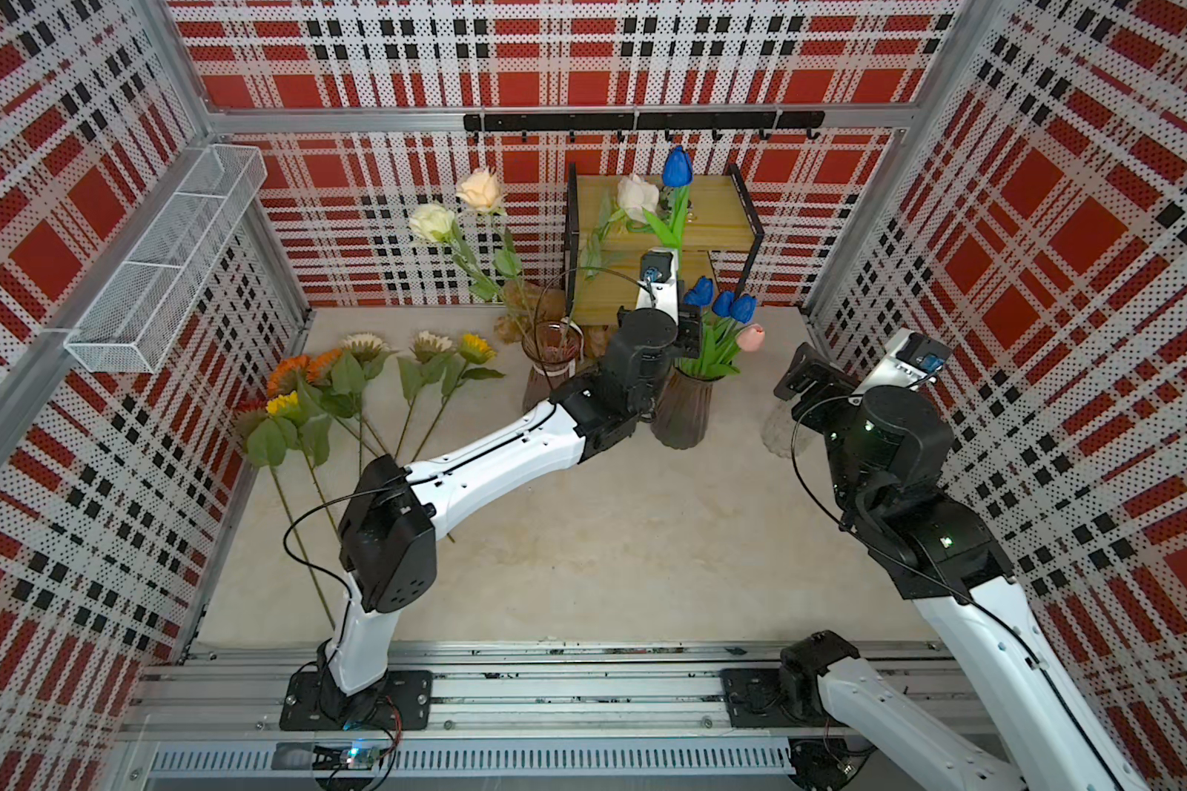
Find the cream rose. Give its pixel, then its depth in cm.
(483, 189), 78.0 cm
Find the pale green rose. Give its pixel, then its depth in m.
(432, 221), 0.801 m
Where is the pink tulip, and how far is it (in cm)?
(750, 339), 76.9 cm
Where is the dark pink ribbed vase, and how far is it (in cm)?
(684, 427), 96.1 cm
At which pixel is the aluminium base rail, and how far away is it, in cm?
(502, 717), 74.3 cm
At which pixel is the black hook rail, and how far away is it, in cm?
(764, 121), 90.6 cm
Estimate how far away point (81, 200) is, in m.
0.673
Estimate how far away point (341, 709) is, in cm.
63.1
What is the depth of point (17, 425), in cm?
56.3
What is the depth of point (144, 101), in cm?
79.9
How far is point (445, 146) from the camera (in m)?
0.981
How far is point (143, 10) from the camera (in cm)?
77.1
